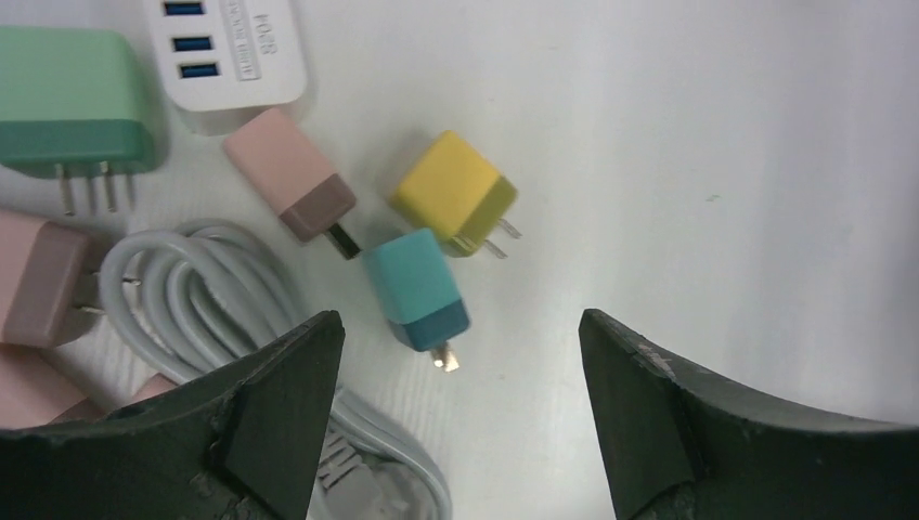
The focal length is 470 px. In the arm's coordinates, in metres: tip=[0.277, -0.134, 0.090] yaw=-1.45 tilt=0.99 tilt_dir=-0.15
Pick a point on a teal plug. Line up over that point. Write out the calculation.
Teal plug: at (417, 287)
Spot straight below the gripper: (424, 313)
Error right in the image ≈ -0.003 m
Error up in the image ≈ 0.010 m
Image right, in the arm's axes = (cos(yaw), sin(yaw)) = (cos(-1.45), sin(-1.45)) = (0.121, -0.993)
Image up, in the arm's axes = (-sin(yaw), cos(yaw)) = (0.993, 0.121)
Move = error right × image right + error up × image up = -0.003 × (0.121, -0.993) + 0.010 × (0.993, 0.121) = (0.010, 0.004) m
Target = tip + move = (0.277, -0.134) + (0.010, 0.004) = (0.287, -0.130) m
Length of the move = √(0.010² + 0.004²) = 0.011 m
Lined up already (within 0.02 m)? 0.011 < 0.02, so yes
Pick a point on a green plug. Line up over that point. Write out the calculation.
Green plug: at (70, 103)
Spot straight below the gripper: (424, 313)
Error right in the image ≈ -0.119 m
Error up in the image ≈ 0.073 m
Image right, in the arm's axes = (cos(yaw), sin(yaw)) = (cos(-1.45), sin(-1.45)) = (0.121, -0.993)
Image up, in the arm's axes = (-sin(yaw), cos(yaw)) = (0.993, 0.121)
Move = error right × image right + error up × image up = -0.119 × (0.121, -0.993) + 0.073 × (0.993, 0.121) = (0.058, 0.127) m
Target = tip + move = (0.277, -0.134) + (0.058, 0.127) = (0.335, -0.007) m
Length of the move = √(0.058² + 0.127²) = 0.140 m
Lined up already (within 0.02 m)? 0.140 ≥ 0.02, so no
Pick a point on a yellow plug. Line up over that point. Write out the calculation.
Yellow plug: at (453, 192)
Spot straight below the gripper: (424, 313)
Error right in the image ≈ 0.017 m
Error up in the image ≈ 0.051 m
Image right, in the arm's axes = (cos(yaw), sin(yaw)) = (cos(-1.45), sin(-1.45)) = (0.121, -0.993)
Image up, in the arm's axes = (-sin(yaw), cos(yaw)) = (0.993, 0.121)
Move = error right × image right + error up × image up = 0.017 × (0.121, -0.993) + 0.051 × (0.993, 0.121) = (0.053, -0.011) m
Target = tip + move = (0.277, -0.134) + (0.053, -0.011) = (0.330, -0.145) m
Length of the move = √(0.053² + (-0.011)²) = 0.054 m
Lined up already (within 0.02 m)? 0.054 ≥ 0.02, so no
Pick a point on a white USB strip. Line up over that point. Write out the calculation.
White USB strip: at (228, 54)
Spot straight below the gripper: (424, 313)
Error right in the image ≈ -0.072 m
Error up in the image ≈ 0.096 m
Image right, in the arm's axes = (cos(yaw), sin(yaw)) = (cos(-1.45), sin(-1.45)) = (0.121, -0.993)
Image up, in the arm's axes = (-sin(yaw), cos(yaw)) = (0.993, 0.121)
Move = error right × image right + error up × image up = -0.072 × (0.121, -0.993) + 0.096 × (0.993, 0.121) = (0.087, 0.083) m
Target = tip + move = (0.277, -0.134) + (0.087, 0.083) = (0.364, -0.051) m
Length of the move = √(0.087² + 0.083²) = 0.120 m
Lined up already (within 0.02 m)? 0.120 ≥ 0.02, so no
